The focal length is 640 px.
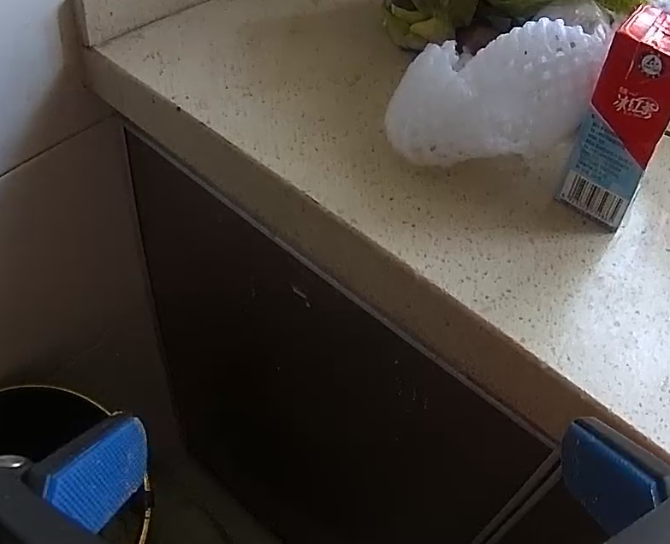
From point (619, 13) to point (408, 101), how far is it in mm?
147

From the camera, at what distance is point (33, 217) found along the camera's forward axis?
1.568 ft

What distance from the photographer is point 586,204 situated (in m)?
0.34

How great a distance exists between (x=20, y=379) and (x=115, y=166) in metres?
0.23

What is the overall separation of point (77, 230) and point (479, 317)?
370mm

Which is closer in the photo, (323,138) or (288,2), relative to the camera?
(323,138)

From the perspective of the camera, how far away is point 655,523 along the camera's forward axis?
0.07m

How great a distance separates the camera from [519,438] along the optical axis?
343mm

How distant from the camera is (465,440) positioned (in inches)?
15.12

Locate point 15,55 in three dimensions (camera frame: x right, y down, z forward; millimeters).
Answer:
(-216, -146, 385)

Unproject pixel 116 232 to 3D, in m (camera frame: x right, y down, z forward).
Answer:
(-0.197, -0.036, 0.566)

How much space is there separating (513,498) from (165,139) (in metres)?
0.32

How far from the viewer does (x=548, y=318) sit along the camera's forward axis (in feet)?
0.99

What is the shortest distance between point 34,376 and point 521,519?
1.514 feet

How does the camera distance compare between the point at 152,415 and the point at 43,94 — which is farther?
the point at 152,415

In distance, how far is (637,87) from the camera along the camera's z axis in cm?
28.5

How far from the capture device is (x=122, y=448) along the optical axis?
0.12m

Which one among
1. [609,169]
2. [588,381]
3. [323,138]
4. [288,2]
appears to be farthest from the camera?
[288,2]

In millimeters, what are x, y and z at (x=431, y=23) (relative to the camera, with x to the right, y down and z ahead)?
(63, -163, 403)

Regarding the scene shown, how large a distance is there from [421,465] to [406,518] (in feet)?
0.33

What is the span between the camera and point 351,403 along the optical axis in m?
0.47

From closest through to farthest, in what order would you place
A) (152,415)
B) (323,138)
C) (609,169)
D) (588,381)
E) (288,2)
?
(588,381)
(609,169)
(323,138)
(288,2)
(152,415)

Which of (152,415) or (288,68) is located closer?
(288,68)
